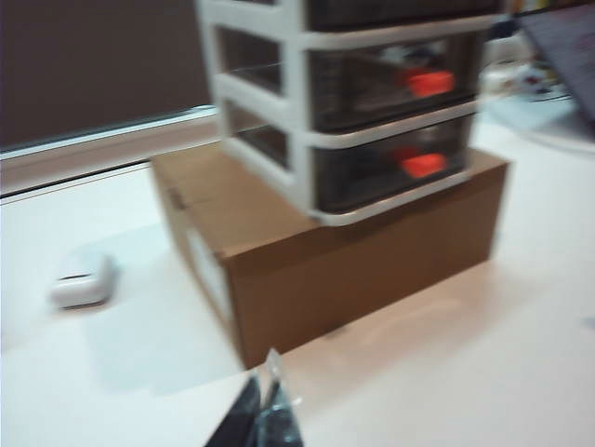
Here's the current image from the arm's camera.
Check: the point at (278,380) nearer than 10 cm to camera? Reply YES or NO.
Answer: NO.
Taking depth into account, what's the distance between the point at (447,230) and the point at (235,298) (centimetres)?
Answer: Approx. 17.0 cm.
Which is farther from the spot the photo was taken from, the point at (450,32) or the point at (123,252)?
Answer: The point at (123,252).
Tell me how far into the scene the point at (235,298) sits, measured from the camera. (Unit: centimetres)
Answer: Approx. 24.6 cm.
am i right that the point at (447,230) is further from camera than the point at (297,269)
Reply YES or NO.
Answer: YES.
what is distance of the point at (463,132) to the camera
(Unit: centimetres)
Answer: Approx. 27.8 cm.
